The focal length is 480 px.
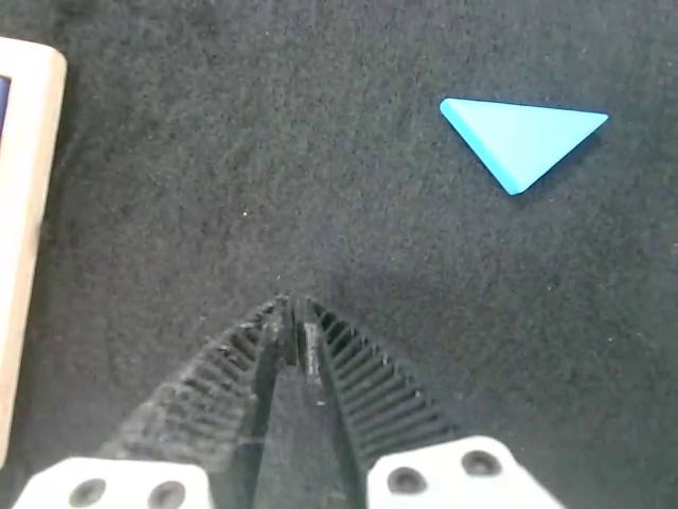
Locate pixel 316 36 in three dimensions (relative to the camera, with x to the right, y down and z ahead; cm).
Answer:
(-0.5, -6.2, 14.3)

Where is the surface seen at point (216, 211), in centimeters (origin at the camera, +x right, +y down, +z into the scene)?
(-3.5, -1.1, 14.3)

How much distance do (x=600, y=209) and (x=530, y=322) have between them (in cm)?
4.0

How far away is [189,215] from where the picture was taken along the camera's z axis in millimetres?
143

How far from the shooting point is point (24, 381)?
0.468 feet

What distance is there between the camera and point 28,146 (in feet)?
0.451

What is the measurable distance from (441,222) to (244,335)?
6.9cm

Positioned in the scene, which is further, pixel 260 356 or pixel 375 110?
pixel 375 110

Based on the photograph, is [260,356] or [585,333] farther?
[585,333]

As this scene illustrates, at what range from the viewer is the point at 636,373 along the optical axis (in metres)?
0.147

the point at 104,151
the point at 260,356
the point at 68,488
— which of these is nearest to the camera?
the point at 68,488

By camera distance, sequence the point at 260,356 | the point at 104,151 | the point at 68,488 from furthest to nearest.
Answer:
the point at 104,151 > the point at 260,356 > the point at 68,488

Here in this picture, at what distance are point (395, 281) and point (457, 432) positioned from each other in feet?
0.207

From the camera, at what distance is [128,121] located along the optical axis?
0.466ft

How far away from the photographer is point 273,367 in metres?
0.112

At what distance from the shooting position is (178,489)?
73mm

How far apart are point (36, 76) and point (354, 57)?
9.1cm

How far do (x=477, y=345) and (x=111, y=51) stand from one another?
13.9 centimetres

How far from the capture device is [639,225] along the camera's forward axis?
147 mm

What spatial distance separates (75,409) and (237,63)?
0.113 metres

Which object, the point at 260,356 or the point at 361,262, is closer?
the point at 260,356

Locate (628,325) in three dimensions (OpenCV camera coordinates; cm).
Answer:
(9.0, 2.4, 14.7)

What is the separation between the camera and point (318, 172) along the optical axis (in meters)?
0.144
